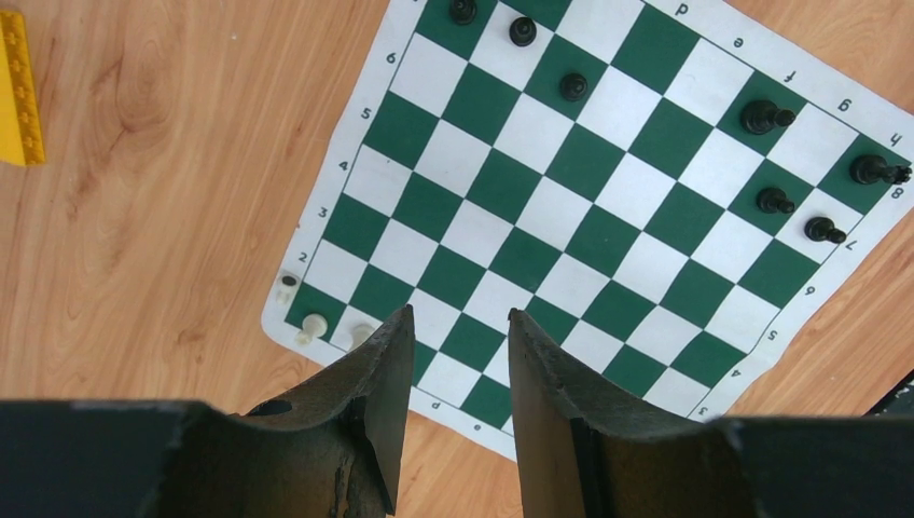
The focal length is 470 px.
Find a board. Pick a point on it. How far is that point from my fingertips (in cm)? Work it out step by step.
Where the fingertips would meet: pixel (460, 318), depth ≈ 14.9 cm
Board: pixel (506, 199), depth ≈ 30.3 cm
Ahead = object depth - fingertip depth = 30.3 - 14.9 = 15.4 cm
Right of the fingertips ≈ 2.8 cm
Down from the fingertips ≈ -5.9 cm
Straight-line distance = √(ahead² + right² + down²) = √(15.4² + 2.8² + (-5.9)²) = 16.7 cm
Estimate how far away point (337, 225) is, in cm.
32.0
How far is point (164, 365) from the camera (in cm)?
37.3
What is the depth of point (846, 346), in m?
0.316
